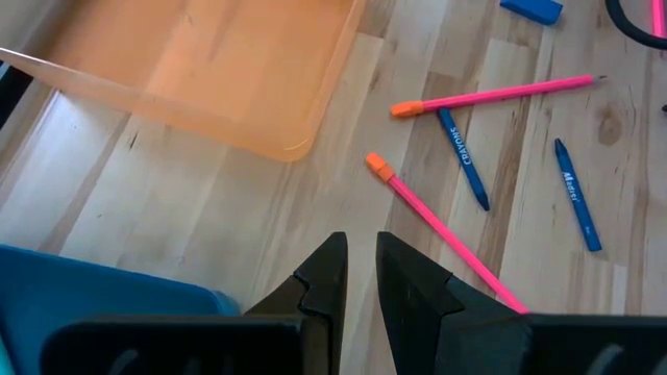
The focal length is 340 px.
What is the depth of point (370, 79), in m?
0.281
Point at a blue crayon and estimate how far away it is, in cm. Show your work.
Pixel: (570, 180)
Opposite edges: (556, 140), (595, 250)
Span in the image = √((595 - 556)² + (250 - 140)²) = 117 px
Physical span ≈ 8.6 cm
Depth = focal length × physical span / span in the image = 340 × 8.6 / 117 = 25.0 cm
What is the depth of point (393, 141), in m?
0.266
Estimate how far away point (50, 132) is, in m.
0.269
